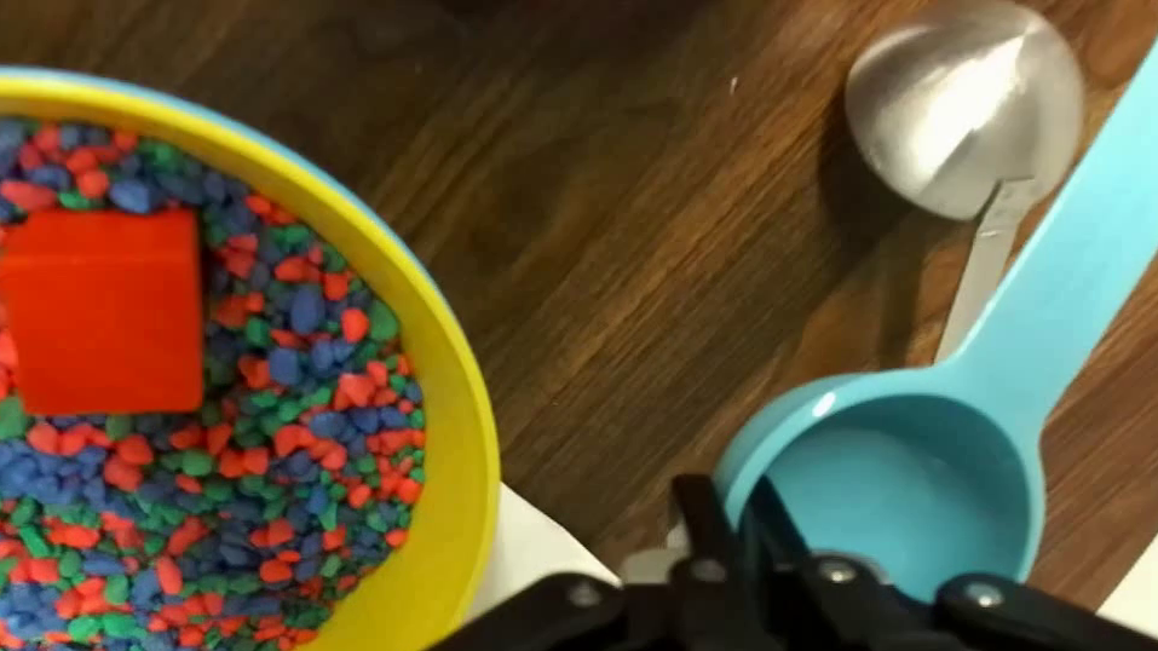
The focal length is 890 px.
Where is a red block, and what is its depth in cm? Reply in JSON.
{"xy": [109, 316], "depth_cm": 15.0}
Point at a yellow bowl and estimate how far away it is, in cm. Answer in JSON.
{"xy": [454, 472], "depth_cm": 22.1}
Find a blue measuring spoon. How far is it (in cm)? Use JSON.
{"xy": [986, 387], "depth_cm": 16.0}
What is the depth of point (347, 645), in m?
0.240
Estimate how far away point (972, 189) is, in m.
0.238
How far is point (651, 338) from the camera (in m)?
0.286
